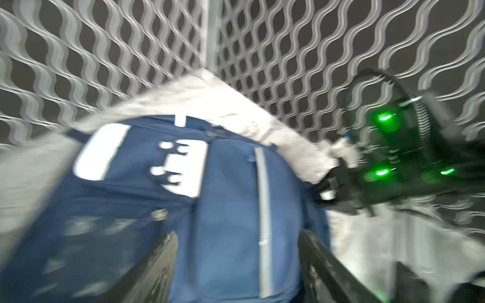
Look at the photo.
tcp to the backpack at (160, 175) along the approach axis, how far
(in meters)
0.18m.

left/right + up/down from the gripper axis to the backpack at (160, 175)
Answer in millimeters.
140mm to the left and 88mm down.

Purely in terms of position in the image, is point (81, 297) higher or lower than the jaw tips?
Lower.

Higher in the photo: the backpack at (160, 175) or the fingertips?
The backpack at (160, 175).

